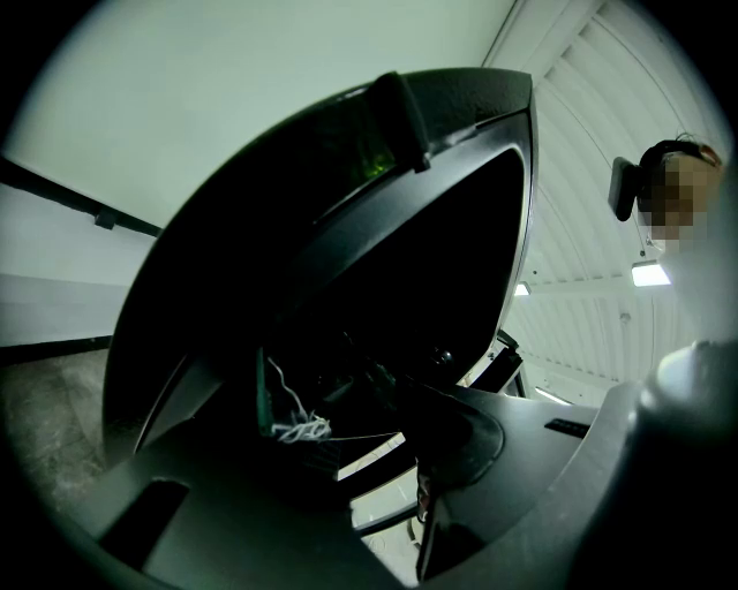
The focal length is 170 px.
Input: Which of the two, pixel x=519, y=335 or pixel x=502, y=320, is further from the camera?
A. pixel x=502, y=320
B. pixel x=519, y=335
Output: B
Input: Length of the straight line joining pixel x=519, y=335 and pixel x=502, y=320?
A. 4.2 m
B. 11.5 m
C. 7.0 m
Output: A
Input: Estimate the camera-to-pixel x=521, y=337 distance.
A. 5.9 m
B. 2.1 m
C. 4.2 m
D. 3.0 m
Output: D
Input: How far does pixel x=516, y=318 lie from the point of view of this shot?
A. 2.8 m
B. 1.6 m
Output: A
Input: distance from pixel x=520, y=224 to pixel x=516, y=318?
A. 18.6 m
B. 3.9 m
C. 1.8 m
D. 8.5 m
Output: B
